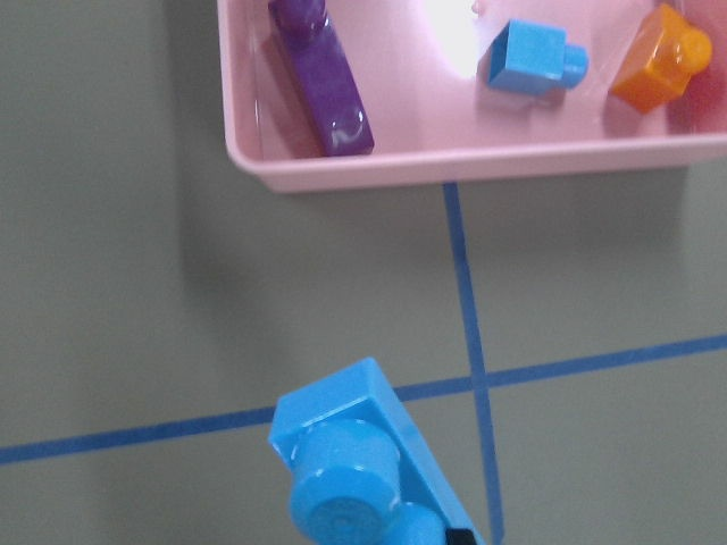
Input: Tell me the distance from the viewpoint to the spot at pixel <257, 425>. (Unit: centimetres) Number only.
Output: 33.5
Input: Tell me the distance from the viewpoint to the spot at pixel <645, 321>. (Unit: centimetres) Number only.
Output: 36.7
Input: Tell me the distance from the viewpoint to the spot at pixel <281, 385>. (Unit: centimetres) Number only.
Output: 33.8
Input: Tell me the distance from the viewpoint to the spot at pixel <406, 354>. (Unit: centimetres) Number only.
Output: 34.8
